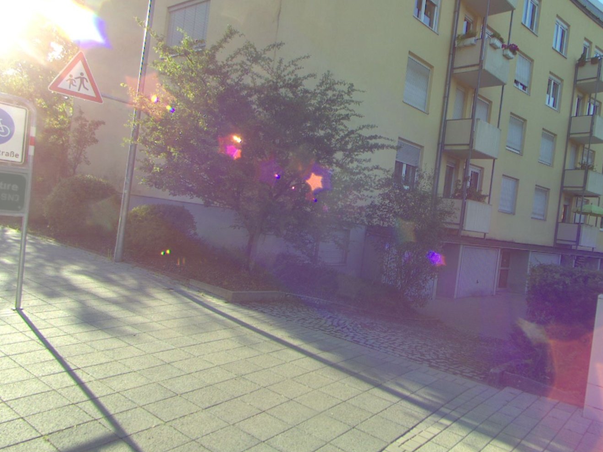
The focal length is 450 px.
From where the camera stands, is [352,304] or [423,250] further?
[423,250]

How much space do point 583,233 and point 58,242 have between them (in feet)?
74.4

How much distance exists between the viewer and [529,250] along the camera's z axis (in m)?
20.0

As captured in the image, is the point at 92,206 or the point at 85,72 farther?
the point at 92,206

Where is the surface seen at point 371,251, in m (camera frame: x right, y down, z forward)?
(2.19, 0.77, 13.80)

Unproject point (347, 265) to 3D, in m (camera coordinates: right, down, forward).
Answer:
(1.40, 1.14, 13.46)

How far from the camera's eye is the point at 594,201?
2495cm

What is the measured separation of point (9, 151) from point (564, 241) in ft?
79.8

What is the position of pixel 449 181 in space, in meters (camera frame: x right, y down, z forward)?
(6.96, -2.01, 20.63)

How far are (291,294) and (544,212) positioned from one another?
1958 cm

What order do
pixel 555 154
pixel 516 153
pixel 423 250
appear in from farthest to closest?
pixel 555 154 > pixel 516 153 > pixel 423 250

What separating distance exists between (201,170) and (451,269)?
12.0m

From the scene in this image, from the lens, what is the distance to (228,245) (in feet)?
37.6

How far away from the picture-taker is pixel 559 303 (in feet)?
17.1

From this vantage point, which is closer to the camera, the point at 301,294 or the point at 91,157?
the point at 301,294

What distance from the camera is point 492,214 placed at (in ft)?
63.3

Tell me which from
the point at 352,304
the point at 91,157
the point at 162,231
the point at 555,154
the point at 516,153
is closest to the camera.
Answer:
the point at 162,231

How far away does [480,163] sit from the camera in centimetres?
1836

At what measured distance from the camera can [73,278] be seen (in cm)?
723

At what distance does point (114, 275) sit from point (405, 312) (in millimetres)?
6949

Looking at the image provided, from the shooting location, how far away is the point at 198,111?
7056mm

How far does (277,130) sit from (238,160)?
883mm

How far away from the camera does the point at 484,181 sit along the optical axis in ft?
61.3
